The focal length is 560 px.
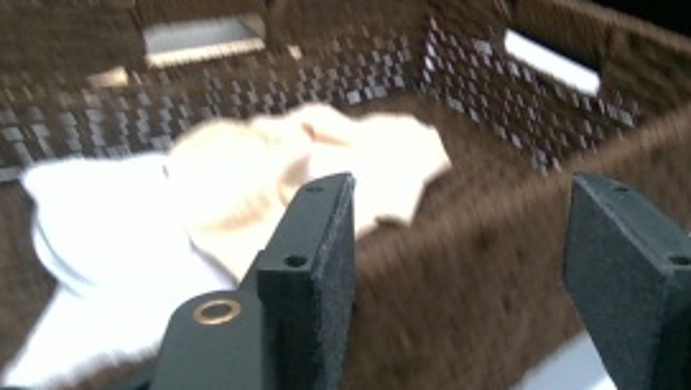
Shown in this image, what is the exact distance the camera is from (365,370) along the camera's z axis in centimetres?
16.6

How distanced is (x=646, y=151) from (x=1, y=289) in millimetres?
288

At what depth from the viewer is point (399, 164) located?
35.1cm

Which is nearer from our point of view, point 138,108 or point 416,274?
point 416,274

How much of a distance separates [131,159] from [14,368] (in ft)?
0.48

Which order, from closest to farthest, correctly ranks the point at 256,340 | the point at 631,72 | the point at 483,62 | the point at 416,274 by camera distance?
the point at 256,340 → the point at 416,274 → the point at 631,72 → the point at 483,62

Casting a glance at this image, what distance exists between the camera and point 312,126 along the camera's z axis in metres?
0.37

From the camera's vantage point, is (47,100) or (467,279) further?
(47,100)

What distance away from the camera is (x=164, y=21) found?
33.7 centimetres

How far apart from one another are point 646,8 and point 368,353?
54.71 inches

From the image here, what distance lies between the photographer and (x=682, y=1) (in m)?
1.17

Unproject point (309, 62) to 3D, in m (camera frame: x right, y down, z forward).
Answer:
(-0.025, -0.096, 0.405)

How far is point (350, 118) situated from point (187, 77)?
0.405 feet

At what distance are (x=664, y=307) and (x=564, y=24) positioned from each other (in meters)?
0.32

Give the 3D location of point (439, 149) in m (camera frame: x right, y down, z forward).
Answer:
(0.063, -0.030, 0.364)

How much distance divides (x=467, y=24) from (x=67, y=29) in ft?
0.87

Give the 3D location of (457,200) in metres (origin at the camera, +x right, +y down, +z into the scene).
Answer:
(0.073, 0.003, 0.356)

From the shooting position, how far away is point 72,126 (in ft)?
1.10

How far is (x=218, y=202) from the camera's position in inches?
11.11

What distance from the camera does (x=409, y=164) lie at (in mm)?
353

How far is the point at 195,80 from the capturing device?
0.36m

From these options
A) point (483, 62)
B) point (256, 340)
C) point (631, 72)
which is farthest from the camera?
point (483, 62)

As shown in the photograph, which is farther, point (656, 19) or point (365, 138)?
point (656, 19)
